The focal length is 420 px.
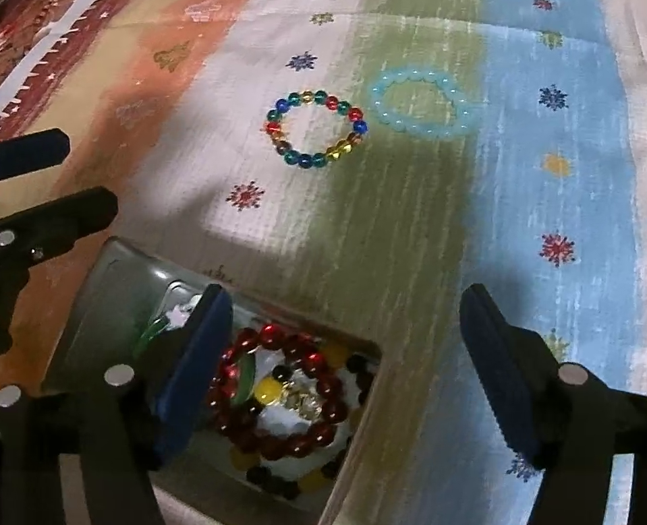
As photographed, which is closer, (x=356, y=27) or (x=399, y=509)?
(x=399, y=509)

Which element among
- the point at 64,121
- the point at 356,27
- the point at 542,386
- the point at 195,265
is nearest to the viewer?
the point at 542,386

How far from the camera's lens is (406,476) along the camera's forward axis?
185 millimetres

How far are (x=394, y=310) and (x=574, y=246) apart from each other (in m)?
0.110

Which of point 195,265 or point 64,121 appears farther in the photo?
point 64,121

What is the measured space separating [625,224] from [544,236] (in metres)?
0.057

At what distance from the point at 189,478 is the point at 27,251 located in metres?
0.123

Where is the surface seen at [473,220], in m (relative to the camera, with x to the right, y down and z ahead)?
(0.085, -0.022, 0.225)

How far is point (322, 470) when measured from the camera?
19.1 cm

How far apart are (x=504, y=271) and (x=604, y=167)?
103mm

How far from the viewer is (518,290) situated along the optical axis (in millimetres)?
205

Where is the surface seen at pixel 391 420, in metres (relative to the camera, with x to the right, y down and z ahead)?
(0.033, 0.081, 0.197)

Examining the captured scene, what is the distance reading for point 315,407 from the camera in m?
0.201

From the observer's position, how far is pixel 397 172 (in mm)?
245

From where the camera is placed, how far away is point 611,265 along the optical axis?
19.6 cm

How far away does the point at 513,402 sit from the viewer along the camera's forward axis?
8.2 centimetres

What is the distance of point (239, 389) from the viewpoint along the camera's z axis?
0.696 ft

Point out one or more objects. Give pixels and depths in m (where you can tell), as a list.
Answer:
- multicoloured bead bracelet (316,129)
- metal box (113,294): 0.193 m
- pale blue bead bracelet (421,103)
- dark red bead bracelet (281,395)
